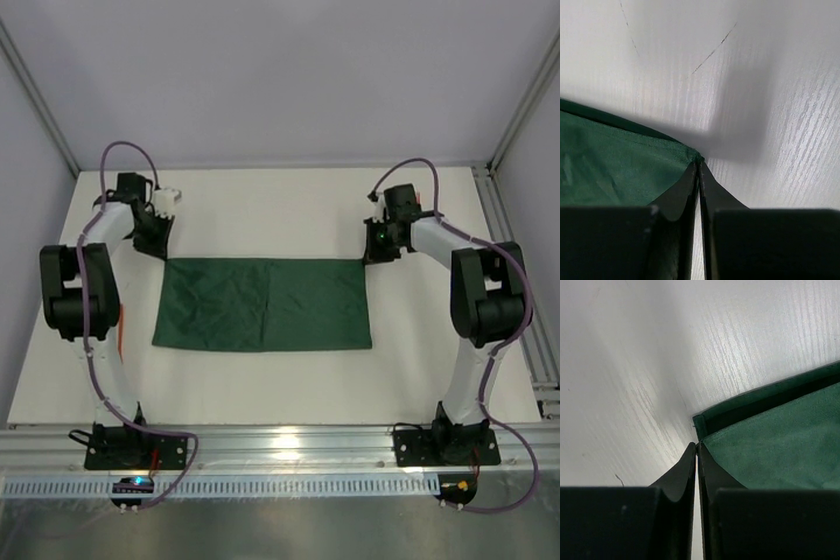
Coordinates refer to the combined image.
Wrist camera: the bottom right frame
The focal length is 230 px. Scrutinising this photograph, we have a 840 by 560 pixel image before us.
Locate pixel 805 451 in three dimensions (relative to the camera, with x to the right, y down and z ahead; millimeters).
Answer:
(86, 26, 185)

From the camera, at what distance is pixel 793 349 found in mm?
152

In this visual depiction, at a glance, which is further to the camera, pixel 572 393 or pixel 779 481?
pixel 779 481

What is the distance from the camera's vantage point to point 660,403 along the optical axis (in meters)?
0.160

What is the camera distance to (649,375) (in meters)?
0.151

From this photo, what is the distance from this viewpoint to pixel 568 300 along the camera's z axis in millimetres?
130

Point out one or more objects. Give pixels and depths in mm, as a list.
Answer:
- napkin (794,432): 176 mm

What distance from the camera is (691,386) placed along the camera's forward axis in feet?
0.514

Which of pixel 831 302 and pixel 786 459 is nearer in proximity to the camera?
pixel 831 302

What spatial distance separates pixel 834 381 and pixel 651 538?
0.174 m

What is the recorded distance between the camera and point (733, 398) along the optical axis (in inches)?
6.42

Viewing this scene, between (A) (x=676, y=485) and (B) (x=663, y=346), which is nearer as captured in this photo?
(A) (x=676, y=485)

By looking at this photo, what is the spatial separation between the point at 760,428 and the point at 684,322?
9.3cm

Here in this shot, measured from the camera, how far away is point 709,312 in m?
0.138

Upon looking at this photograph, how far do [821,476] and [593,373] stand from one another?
0.649 feet

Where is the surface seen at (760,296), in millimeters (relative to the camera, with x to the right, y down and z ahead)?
(37, -74, 137)

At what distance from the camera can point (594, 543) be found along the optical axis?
30 millimetres

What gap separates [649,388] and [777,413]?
0.094 meters
